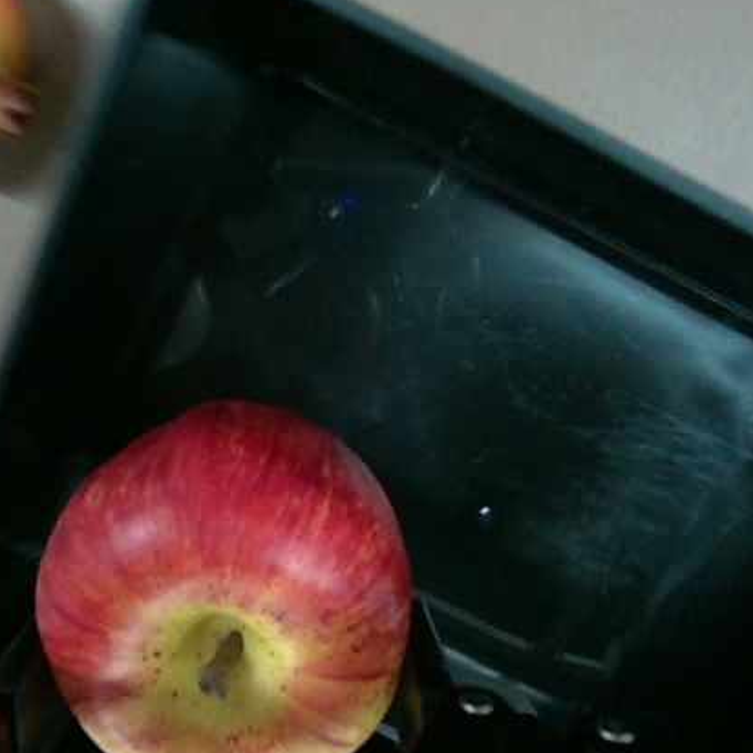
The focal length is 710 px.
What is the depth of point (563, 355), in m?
0.248
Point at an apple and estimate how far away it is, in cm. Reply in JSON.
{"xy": [223, 594], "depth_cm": 11.9}
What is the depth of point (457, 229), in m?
0.241
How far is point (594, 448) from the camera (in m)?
0.256
